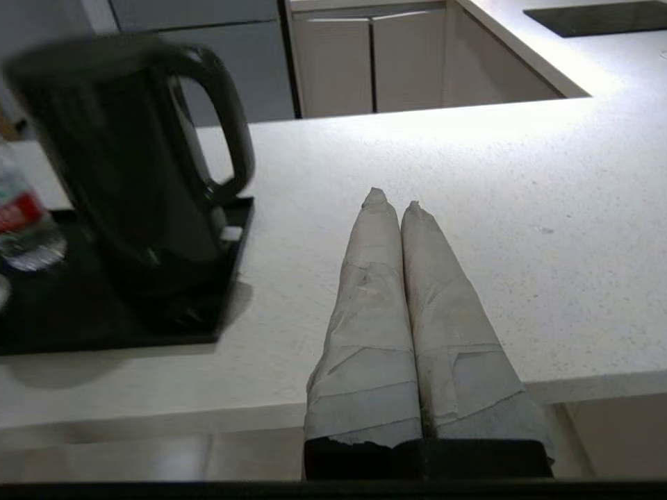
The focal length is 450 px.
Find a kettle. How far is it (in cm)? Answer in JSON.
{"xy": [94, 85], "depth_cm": 34.3}
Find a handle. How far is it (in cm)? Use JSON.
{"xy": [190, 61], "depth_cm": 36.4}
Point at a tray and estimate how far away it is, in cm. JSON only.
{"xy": [67, 313], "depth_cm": 45.3}
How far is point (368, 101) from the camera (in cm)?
192.7
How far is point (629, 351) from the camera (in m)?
0.400
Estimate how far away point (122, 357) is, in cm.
41.3
